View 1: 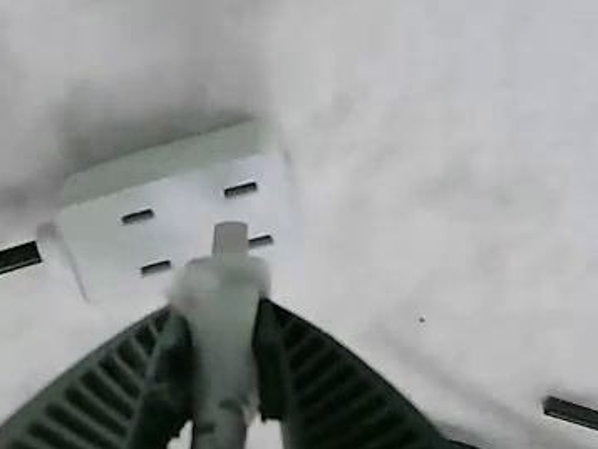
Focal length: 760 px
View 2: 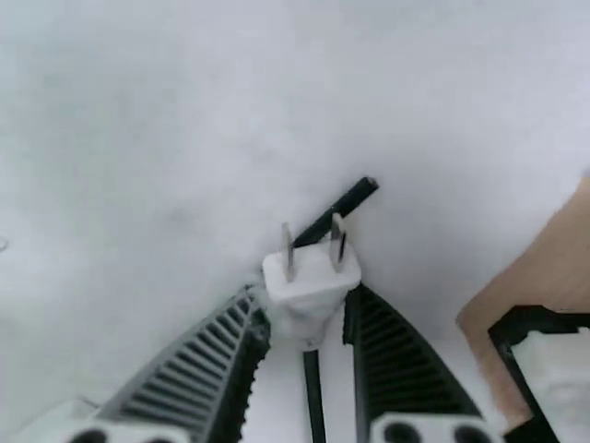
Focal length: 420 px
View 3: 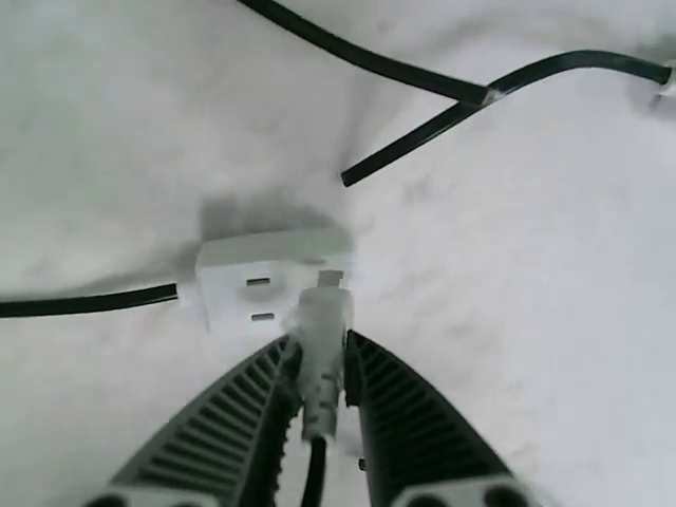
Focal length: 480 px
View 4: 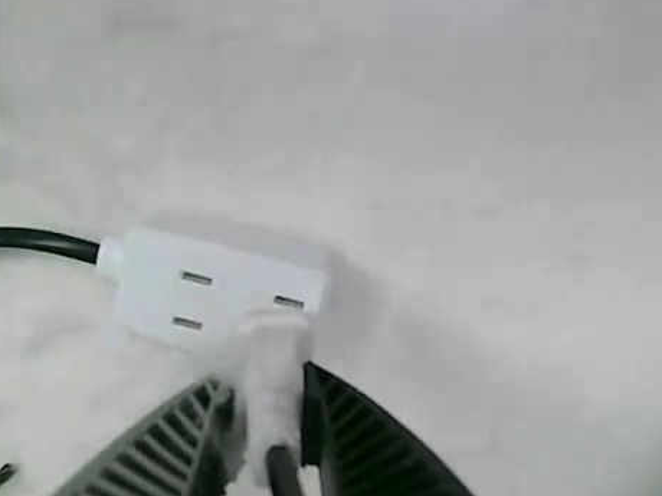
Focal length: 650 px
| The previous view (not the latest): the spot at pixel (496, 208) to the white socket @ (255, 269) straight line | 8.7 cm |
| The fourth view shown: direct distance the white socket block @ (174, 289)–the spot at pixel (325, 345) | 4.4 cm |
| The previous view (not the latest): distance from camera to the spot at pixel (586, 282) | 19.1 cm |
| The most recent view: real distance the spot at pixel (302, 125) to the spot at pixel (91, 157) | 5.1 cm |
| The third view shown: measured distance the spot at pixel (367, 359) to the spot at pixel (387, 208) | 6.3 cm |
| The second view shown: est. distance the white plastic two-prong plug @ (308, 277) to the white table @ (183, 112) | 5.0 cm |
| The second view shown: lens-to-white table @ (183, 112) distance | 9.4 cm |
